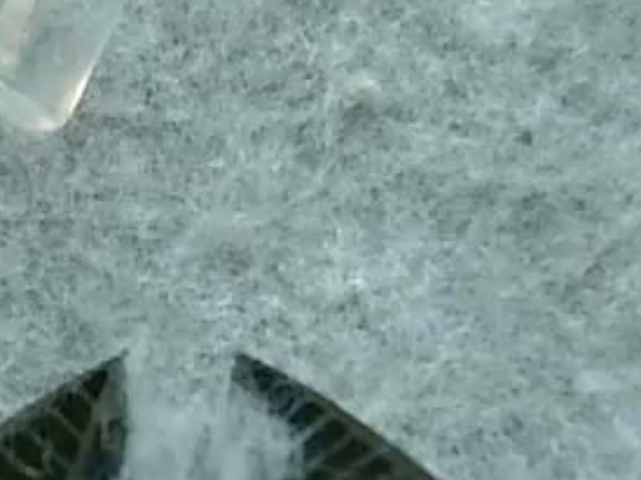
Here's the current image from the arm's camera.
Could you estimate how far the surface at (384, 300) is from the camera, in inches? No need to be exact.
5 inches or so.
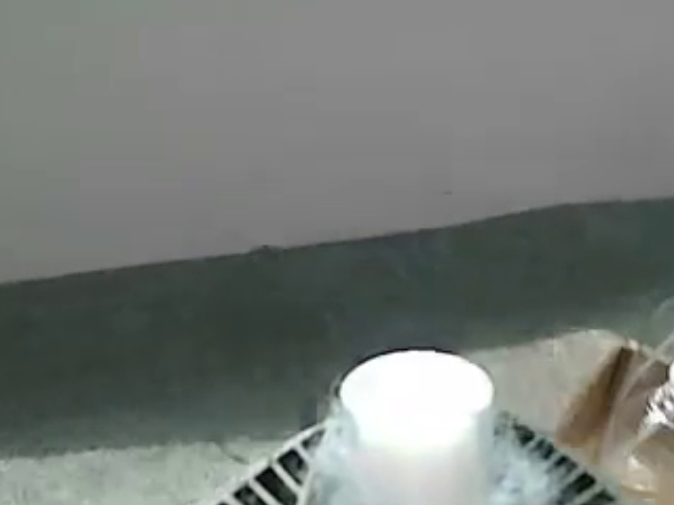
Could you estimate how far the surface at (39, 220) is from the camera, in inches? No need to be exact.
18 inches or so.
